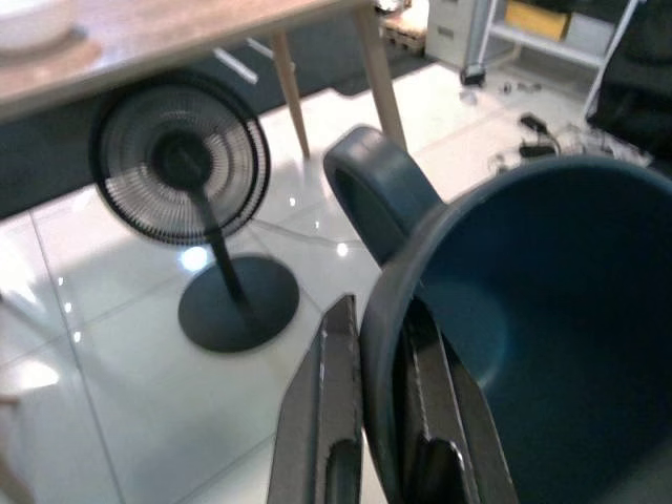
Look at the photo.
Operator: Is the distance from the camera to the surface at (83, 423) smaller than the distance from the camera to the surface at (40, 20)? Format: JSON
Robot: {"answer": false}
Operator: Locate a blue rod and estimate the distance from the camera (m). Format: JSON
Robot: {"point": null, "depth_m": null}
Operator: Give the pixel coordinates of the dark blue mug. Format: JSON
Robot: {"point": [524, 335]}
